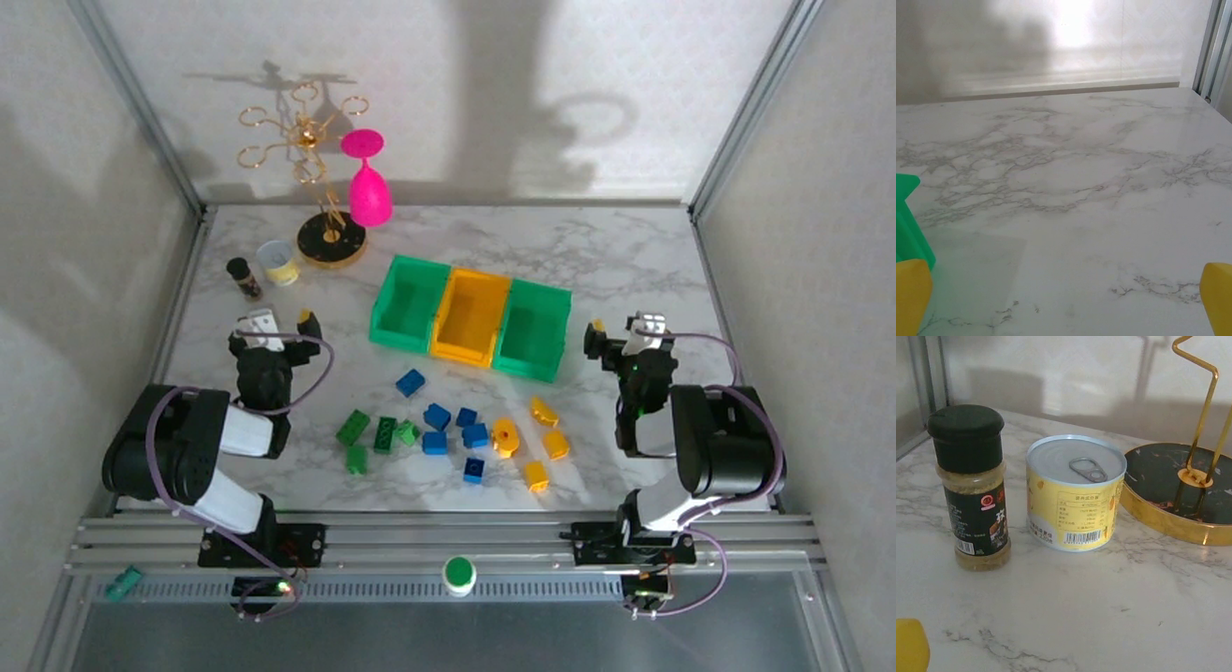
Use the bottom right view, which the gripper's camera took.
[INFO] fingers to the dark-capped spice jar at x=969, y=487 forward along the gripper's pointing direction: 0.125 m
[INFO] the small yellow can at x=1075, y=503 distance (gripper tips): 0.167 m
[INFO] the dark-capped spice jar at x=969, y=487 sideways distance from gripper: Left 0.082 m
